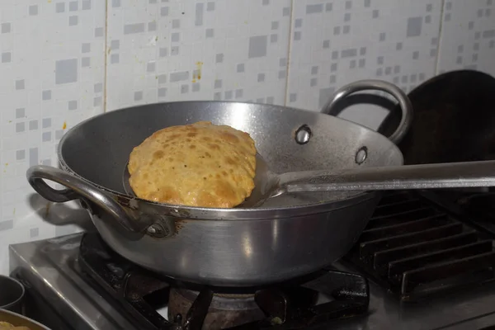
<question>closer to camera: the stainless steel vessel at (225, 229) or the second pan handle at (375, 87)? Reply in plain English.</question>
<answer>Looking at the stainless steel vessel at (225, 229) and the second pan handle at (375, 87), what sits nearer the lens is the stainless steel vessel.</answer>
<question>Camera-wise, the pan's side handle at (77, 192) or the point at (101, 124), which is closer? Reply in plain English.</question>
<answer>Of the pan's side handle at (77, 192) and the point at (101, 124), the one in front from the camera's view is the pan's side handle at (77, 192).</answer>
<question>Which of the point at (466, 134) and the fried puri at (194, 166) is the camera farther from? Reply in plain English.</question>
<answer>Checking the point at (466, 134) against the fried puri at (194, 166), the farther from the camera turns out to be the point at (466, 134).</answer>
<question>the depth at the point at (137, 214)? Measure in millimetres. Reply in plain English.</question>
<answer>The estimated depth of the point at (137, 214) from the camera is 903 mm.</answer>
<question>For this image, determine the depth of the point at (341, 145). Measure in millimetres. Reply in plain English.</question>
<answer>Looking through the camera, the point at (341, 145) is about 1124 mm away.</answer>
